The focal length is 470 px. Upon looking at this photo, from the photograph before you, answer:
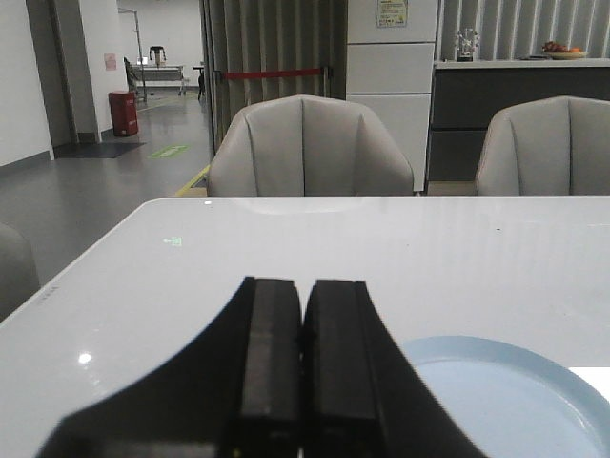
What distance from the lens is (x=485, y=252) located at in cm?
66.7

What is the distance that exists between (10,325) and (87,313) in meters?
0.07

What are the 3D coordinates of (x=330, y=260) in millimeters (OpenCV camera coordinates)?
(34, 73, 645)

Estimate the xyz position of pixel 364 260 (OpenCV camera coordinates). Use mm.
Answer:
(81, 73, 643)

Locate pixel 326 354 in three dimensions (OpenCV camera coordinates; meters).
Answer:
(0.004, 0.027, 0.085)

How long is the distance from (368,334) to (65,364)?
435mm

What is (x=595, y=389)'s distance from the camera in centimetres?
39.1

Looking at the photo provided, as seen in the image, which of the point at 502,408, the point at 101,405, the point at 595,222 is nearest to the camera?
the point at 101,405

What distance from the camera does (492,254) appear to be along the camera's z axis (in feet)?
2.16

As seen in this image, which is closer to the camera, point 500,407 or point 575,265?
point 500,407

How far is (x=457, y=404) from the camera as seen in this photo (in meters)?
0.38

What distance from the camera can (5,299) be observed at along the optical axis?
669 millimetres

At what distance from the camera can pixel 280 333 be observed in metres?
0.09

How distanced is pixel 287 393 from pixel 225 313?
0.03 metres

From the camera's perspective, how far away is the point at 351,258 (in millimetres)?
654

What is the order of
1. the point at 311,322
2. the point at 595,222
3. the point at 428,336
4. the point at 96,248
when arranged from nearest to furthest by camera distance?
the point at 311,322 < the point at 428,336 < the point at 96,248 < the point at 595,222

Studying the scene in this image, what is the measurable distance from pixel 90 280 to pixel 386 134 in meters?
0.81

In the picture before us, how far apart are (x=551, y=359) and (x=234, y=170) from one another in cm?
84.1

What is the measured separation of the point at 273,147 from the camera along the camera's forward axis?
1209 millimetres

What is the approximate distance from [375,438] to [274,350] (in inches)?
0.98

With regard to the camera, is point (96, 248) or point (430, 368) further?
point (96, 248)

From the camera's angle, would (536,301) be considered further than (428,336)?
Yes

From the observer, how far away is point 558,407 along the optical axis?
0.37 meters
